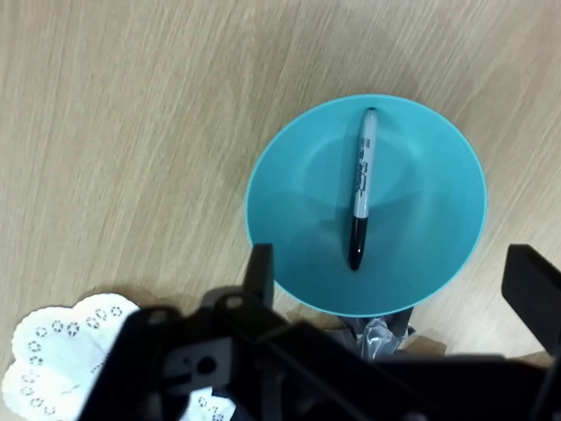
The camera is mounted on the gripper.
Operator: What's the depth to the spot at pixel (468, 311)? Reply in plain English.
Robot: In camera coordinates, the spot at pixel (468, 311) has a depth of 40.0 cm.
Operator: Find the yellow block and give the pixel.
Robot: There isn't a yellow block in this view.
